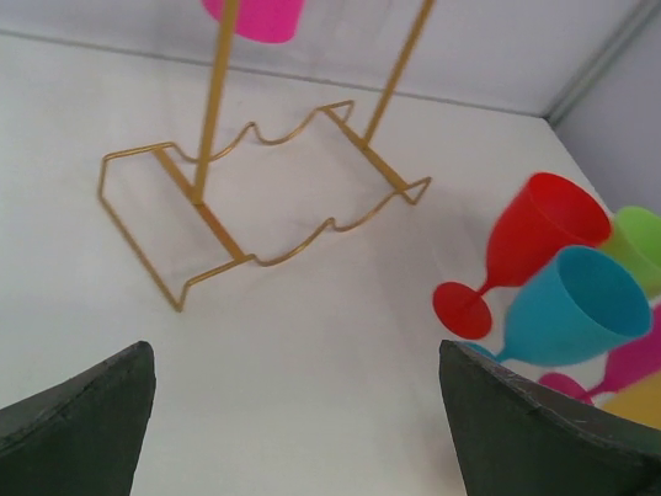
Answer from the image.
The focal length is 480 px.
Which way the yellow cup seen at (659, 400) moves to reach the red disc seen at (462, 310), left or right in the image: left.
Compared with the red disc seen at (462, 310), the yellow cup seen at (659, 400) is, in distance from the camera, closer.
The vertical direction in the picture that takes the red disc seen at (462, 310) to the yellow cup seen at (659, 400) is down.
